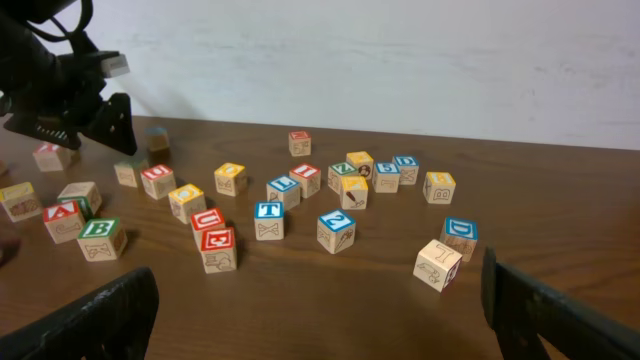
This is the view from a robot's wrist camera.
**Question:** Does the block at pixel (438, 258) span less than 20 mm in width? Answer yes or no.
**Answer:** No.

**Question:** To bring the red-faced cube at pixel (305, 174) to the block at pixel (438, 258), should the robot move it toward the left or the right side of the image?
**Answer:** Right.

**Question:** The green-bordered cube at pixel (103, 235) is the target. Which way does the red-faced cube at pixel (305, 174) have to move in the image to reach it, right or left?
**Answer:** Left.

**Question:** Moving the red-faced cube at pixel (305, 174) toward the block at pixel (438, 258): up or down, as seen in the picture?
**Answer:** Down.

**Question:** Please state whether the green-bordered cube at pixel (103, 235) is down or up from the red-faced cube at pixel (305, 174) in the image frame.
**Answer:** Down.

